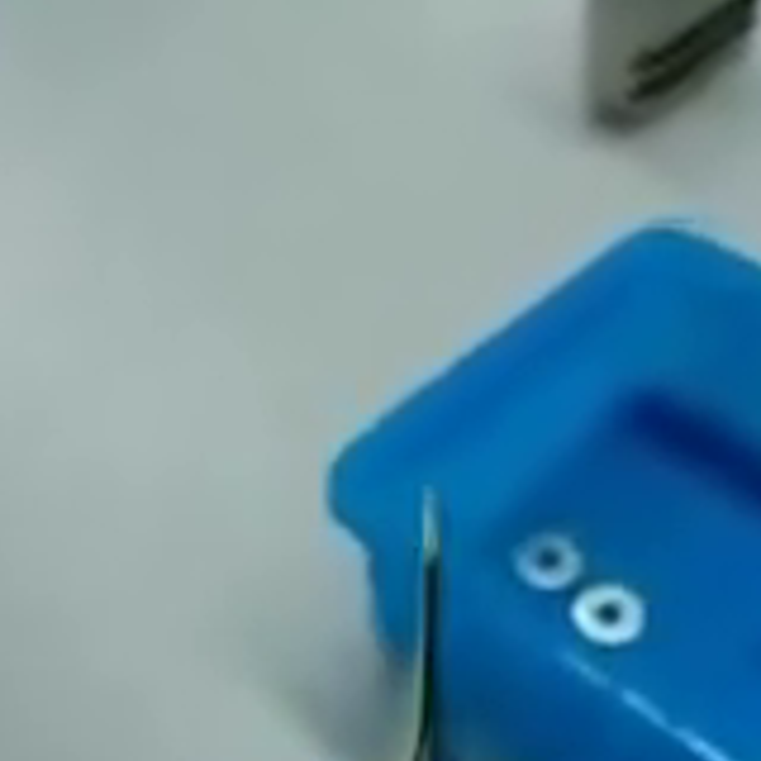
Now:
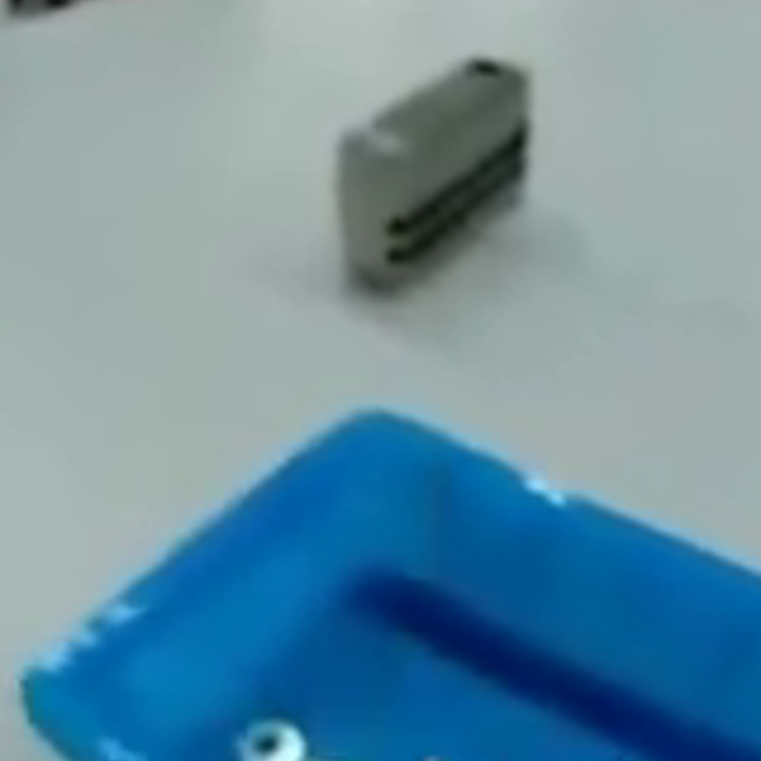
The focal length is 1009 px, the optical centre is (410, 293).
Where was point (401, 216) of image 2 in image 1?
[651, 51]
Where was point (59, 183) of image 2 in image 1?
[274, 13]
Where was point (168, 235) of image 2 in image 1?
[395, 65]
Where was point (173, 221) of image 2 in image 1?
[398, 52]
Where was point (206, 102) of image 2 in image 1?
out of view
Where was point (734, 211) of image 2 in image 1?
out of view
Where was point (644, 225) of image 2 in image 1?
out of view
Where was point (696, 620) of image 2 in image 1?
out of view
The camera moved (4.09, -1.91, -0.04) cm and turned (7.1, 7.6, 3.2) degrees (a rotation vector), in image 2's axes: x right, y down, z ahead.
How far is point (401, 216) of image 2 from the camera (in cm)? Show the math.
Match in image 1: (651, 51)
Lens distortion: too large to triangulate
Depth by eye ≈ 40.2 cm
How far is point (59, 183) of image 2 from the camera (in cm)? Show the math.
Match in image 1: (274, 13)
Lens distortion: too large to triangulate
Depth by eye ≈ 51.6 cm
